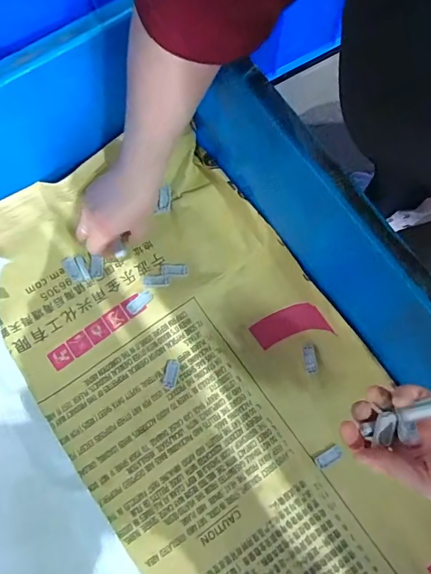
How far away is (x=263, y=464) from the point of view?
0.475 metres

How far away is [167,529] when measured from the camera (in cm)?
45.6

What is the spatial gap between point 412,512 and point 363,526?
0.194 ft

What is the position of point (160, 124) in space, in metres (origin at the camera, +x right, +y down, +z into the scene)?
(-0.052, -0.155, 0.405)

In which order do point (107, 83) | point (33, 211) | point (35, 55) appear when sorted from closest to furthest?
point (35, 55) < point (107, 83) < point (33, 211)

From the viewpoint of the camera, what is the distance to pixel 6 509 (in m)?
0.401

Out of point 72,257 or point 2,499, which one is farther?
point 72,257

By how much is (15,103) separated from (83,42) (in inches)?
3.31

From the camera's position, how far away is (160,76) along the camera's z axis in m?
0.376

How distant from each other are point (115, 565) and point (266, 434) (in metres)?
0.221

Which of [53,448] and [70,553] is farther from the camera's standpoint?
[53,448]

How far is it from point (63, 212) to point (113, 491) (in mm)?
348

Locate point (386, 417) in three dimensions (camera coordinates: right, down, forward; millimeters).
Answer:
(136, 103, 311)

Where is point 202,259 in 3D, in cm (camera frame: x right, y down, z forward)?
(-1.7, -3.5, 54.8)

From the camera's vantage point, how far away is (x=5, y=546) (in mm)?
375

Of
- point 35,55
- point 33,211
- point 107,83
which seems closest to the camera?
point 35,55

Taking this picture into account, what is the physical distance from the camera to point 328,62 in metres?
0.642

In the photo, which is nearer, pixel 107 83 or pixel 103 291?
pixel 107 83

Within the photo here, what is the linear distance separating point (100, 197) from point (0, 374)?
9.25 inches

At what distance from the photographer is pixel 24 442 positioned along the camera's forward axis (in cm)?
46.2

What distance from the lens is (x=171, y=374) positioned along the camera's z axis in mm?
506

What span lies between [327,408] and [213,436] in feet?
0.472

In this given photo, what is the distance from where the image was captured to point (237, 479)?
471 millimetres
